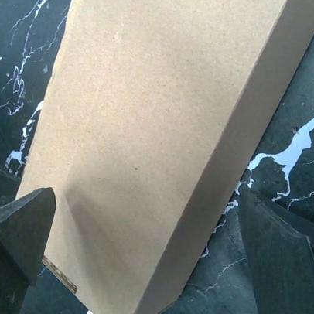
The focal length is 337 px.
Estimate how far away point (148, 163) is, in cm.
13.9
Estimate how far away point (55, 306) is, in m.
0.247
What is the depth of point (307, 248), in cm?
8.1
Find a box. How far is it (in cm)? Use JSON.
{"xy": [174, 99], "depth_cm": 13.2}
